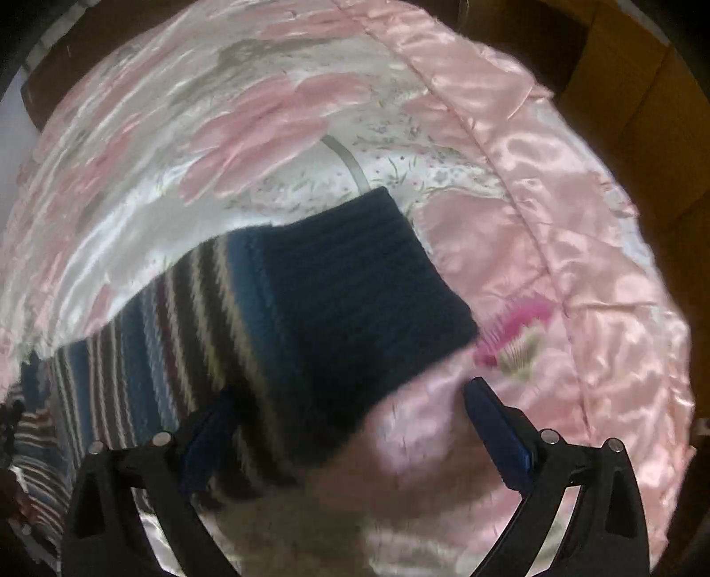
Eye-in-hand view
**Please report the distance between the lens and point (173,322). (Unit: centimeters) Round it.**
13 centimetres

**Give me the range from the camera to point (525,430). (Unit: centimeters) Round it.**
7 centimetres

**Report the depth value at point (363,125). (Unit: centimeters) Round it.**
15 centimetres

